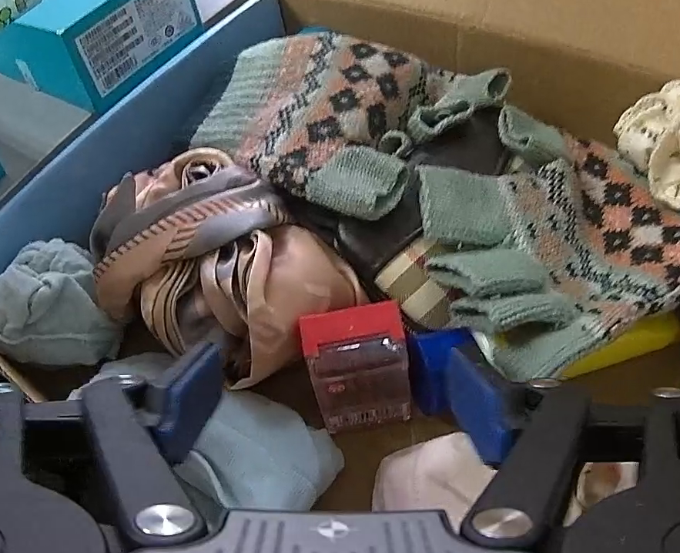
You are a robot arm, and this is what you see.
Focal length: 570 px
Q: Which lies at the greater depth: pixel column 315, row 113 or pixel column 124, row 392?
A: pixel column 315, row 113
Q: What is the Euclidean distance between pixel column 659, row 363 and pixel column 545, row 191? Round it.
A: 0.08 m
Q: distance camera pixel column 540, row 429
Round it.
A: 0.08 m
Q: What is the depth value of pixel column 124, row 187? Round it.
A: 0.20 m
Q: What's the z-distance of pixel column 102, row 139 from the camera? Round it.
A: 0.24 m
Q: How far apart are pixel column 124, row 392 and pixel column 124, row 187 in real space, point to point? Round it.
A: 0.13 m
